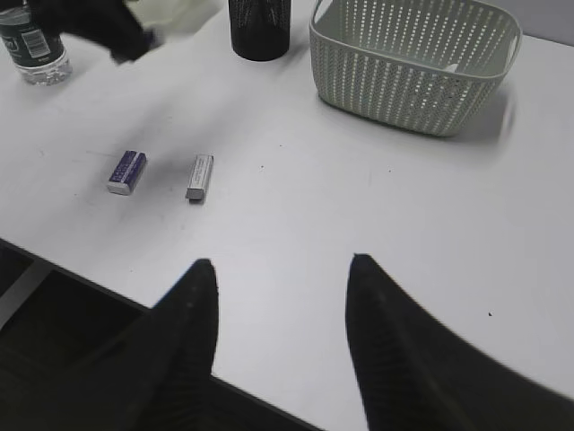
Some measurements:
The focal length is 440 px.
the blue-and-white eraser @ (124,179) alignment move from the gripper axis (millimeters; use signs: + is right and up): (-146, -82)
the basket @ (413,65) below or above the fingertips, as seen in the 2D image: above
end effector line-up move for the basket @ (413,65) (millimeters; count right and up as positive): (125, 17)
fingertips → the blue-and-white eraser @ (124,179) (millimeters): 335
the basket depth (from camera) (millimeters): 408
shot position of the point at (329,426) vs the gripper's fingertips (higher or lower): lower
